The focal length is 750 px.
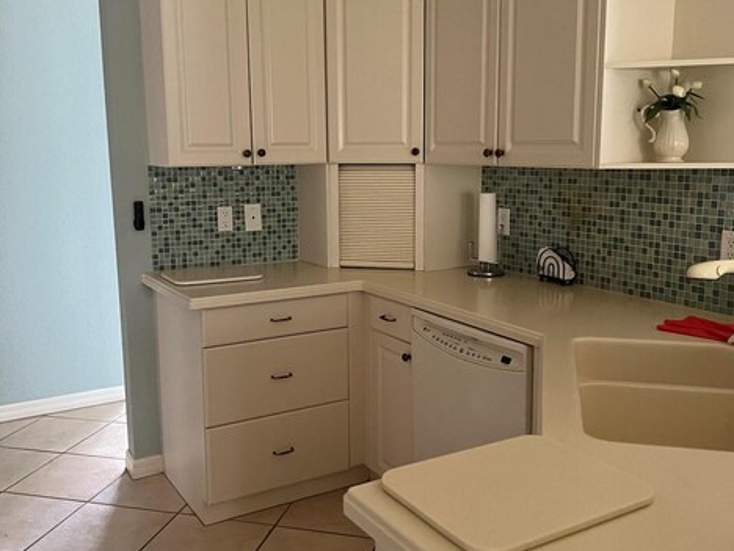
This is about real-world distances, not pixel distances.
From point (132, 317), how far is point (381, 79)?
1435 mm

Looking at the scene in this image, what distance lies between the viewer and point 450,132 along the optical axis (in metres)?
2.92

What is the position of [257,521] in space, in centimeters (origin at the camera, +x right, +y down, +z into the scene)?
(-41, 93, 285)

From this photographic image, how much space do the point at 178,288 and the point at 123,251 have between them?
41cm

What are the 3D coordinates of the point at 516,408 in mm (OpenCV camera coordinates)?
(432, 385, 2195)

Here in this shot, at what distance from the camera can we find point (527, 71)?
8.31 ft

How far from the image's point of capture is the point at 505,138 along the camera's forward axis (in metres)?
2.67

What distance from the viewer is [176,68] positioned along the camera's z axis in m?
2.78

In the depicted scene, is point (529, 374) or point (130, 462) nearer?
point (529, 374)

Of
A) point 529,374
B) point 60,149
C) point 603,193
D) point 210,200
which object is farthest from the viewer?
point 60,149

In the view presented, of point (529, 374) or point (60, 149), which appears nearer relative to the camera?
point (529, 374)

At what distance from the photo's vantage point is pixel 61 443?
3.62 meters

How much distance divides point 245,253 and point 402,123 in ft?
2.96

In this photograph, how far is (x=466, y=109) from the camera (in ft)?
9.28

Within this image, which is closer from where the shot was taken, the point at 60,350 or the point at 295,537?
the point at 295,537

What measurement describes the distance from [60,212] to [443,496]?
341cm

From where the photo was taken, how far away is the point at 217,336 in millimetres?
2685

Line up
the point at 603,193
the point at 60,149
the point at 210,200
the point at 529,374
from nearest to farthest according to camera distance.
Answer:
the point at 529,374
the point at 603,193
the point at 210,200
the point at 60,149

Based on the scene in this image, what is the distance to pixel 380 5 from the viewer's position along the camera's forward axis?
9.78 ft

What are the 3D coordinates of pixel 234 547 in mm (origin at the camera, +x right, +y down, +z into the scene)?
(-471, 962, 2674)

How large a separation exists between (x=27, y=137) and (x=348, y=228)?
6.00ft

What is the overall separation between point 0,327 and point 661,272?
3.16 metres

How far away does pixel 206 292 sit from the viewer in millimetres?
2709
